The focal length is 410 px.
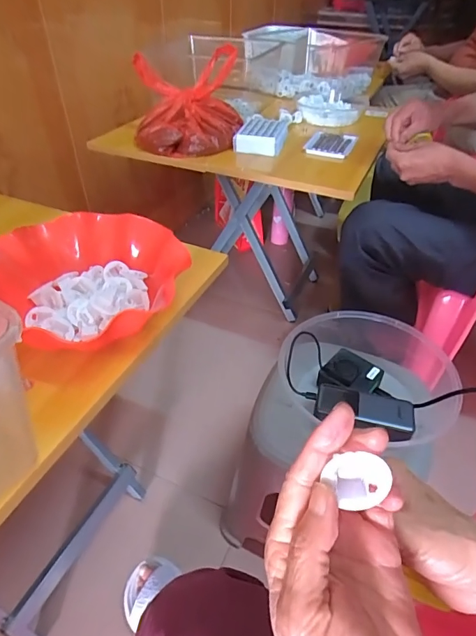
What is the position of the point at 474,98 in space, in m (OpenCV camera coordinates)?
(0.493, -0.455, 0.849)

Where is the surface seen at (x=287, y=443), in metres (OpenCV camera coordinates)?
(0.070, 0.177, 0.577)

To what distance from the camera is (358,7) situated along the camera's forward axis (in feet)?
7.59

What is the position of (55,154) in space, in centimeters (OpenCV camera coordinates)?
(-45.8, -41.1, 102.6)

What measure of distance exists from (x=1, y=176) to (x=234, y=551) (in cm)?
90.8

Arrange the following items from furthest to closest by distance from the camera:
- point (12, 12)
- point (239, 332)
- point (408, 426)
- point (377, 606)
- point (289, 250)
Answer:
point (289, 250)
point (239, 332)
point (12, 12)
point (408, 426)
point (377, 606)

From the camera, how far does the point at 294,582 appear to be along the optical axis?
176mm

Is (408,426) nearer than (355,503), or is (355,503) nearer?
(355,503)

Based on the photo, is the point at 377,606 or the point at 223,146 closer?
the point at 377,606

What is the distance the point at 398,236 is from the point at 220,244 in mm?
507

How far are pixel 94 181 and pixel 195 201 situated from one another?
18.61 inches

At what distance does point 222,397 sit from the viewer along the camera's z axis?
103.3cm

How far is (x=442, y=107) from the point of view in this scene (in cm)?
83.6

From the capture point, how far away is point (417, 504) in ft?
0.81

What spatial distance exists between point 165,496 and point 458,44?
1.69 m

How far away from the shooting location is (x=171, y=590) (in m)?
0.28

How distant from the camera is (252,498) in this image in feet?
2.14

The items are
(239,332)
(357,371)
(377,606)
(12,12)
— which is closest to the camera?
(377,606)

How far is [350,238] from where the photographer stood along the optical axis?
76.1 centimetres

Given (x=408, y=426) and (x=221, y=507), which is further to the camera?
(x=221, y=507)

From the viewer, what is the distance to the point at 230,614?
24.8cm

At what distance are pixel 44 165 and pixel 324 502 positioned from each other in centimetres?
108.8

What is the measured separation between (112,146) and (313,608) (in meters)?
0.94
